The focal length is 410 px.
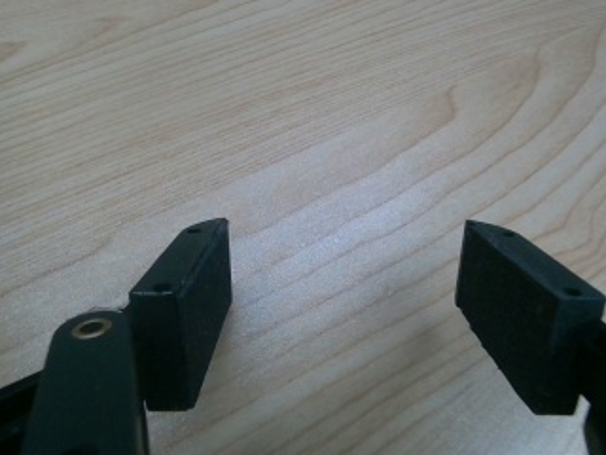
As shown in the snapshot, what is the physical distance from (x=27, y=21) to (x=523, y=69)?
7.81 inches

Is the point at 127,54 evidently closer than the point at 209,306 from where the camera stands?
No

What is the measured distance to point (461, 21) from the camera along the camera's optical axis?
0.18 m

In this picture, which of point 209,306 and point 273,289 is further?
point 273,289

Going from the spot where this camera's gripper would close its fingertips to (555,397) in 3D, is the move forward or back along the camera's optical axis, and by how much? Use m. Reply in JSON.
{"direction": "back", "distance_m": 0.044}

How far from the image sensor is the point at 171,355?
6.8cm

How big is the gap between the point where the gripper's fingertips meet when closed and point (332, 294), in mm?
12

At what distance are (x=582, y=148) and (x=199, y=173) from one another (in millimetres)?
138

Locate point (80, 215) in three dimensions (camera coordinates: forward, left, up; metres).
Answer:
(0.118, 0.064, 0.004)

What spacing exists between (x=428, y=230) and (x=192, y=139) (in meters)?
0.08

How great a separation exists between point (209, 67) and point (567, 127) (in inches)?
5.40

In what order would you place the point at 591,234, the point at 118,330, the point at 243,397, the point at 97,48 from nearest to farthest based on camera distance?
the point at 118,330 < the point at 243,397 < the point at 591,234 < the point at 97,48

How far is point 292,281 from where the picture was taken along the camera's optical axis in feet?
0.37

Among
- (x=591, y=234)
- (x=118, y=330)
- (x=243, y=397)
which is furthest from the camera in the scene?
(x=591, y=234)

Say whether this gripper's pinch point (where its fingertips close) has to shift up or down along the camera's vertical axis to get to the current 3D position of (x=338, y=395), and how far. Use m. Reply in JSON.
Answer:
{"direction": "down", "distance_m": 0.035}

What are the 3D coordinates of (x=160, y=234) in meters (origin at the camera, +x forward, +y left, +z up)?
(0.117, 0.041, -0.002)

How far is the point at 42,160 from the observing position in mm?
126

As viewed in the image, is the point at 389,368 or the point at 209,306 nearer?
the point at 209,306

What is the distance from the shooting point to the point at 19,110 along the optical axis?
134mm

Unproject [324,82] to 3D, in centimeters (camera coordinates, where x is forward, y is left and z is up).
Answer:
(15.4, -0.8, 5.4)

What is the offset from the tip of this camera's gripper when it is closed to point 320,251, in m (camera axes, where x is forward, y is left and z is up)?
(0.007, 0.006, 0.000)

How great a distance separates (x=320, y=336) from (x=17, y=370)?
0.07 m

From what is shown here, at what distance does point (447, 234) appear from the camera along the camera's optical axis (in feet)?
0.41

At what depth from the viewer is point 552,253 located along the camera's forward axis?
0.415 ft

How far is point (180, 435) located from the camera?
0.305 feet

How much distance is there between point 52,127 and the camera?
0.433ft

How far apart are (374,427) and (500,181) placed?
91 mm
